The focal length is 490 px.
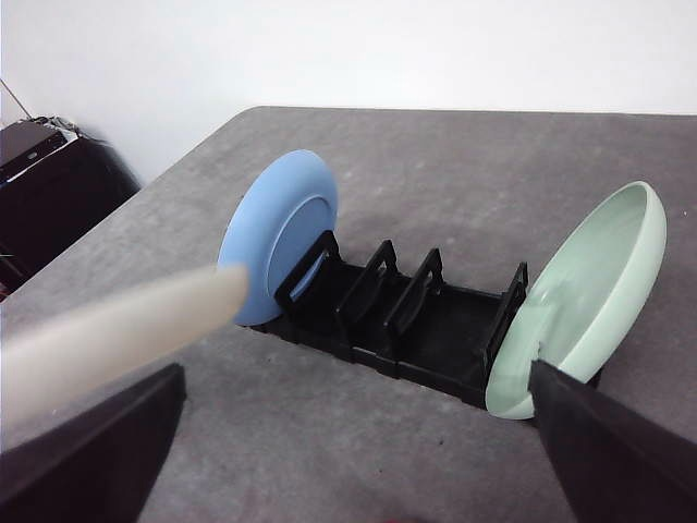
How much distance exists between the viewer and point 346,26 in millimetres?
827

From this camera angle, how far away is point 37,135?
1570 mm

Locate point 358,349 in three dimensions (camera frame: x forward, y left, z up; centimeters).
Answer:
(49.0, -0.1, -8.9)

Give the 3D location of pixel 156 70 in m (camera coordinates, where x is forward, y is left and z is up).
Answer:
(1.208, 0.492, 0.463)

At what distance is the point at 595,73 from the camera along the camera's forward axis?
0.662 meters

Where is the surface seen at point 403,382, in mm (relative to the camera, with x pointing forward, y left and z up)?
(472, -44, -118)

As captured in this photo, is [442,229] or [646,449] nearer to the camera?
[646,449]

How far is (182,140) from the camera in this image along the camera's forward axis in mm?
1371

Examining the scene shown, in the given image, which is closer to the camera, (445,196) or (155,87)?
(445,196)

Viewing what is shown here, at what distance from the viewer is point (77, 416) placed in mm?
92

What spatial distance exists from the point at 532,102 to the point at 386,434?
546 mm

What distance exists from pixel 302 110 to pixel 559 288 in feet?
2.343

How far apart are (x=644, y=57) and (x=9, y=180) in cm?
159.5

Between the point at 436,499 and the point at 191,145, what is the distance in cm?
121.8

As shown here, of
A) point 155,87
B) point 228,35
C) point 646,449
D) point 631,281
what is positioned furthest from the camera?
point 155,87

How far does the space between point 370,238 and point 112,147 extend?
1.360 meters

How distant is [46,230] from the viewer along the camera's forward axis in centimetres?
154.1

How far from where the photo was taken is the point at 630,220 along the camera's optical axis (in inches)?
14.33

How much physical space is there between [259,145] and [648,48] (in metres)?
0.645

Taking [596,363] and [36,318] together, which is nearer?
[596,363]

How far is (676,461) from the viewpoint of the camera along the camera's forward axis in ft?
0.253

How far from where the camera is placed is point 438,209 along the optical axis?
2.112 feet

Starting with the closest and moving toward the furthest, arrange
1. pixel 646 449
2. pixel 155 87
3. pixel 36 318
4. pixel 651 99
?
pixel 646 449, pixel 651 99, pixel 36 318, pixel 155 87
